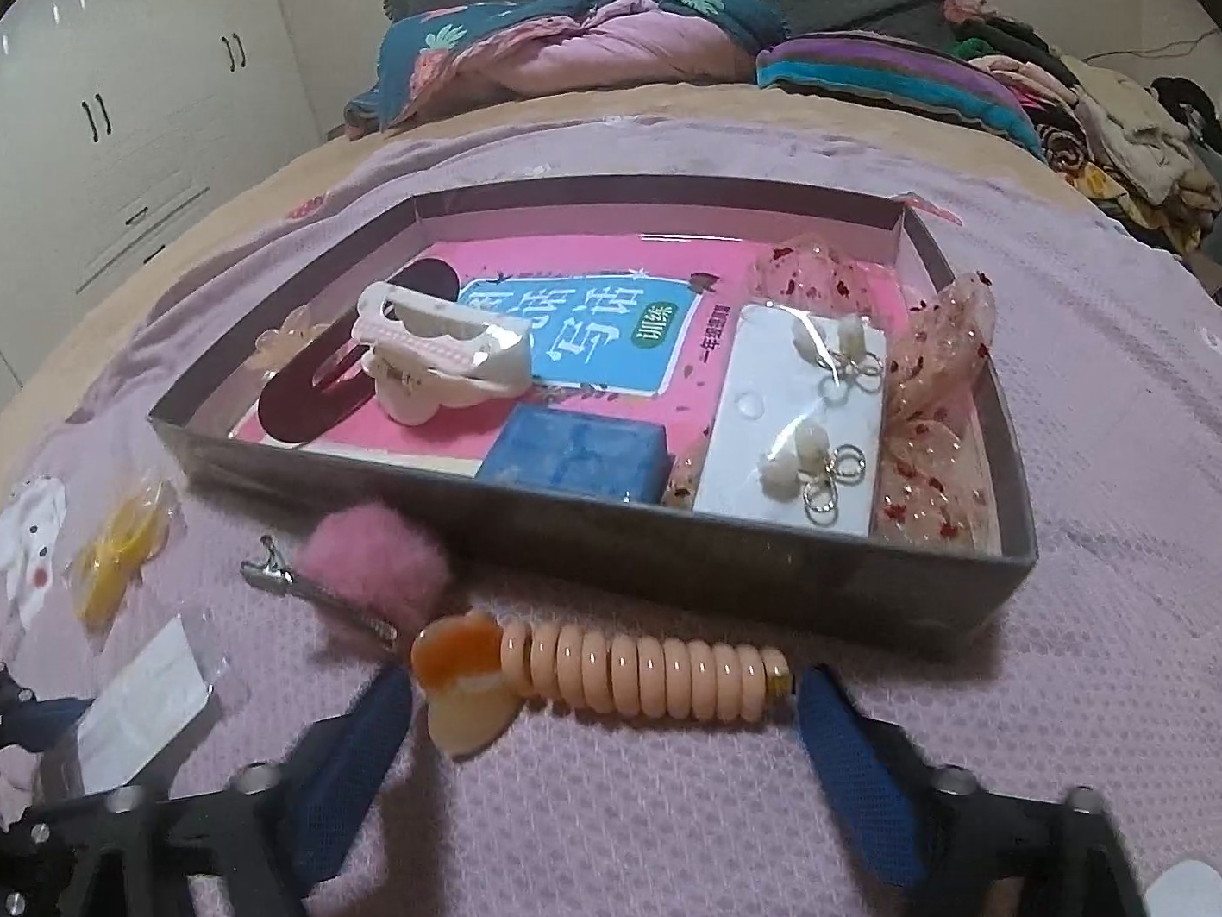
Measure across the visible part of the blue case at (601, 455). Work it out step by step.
Actual size ≈ 4.4 cm
Edge pixels: (495, 441), (670, 465)
Apparent size = √((670 − 495)² + (465 − 441)²) = 177 px
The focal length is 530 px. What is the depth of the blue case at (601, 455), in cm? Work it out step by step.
Depth = focal length × actual size / apparent size = 530 × 4.4 / 177 = 13.2 cm
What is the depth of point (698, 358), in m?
0.181
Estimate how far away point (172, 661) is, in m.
0.133
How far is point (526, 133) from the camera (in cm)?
46.9
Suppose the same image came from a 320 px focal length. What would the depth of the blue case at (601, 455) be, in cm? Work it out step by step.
Depth = focal length × actual size / apparent size = 320 × 4.4 / 177 = 8.0 cm
